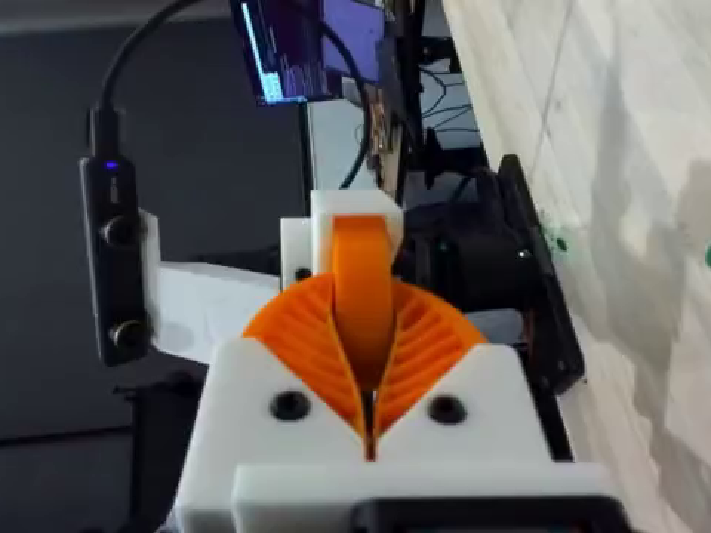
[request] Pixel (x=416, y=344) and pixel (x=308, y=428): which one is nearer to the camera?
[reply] pixel (x=308, y=428)
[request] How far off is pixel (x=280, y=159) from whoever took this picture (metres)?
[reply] 2.518 m
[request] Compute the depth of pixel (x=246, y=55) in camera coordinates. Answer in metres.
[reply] 2.001 m
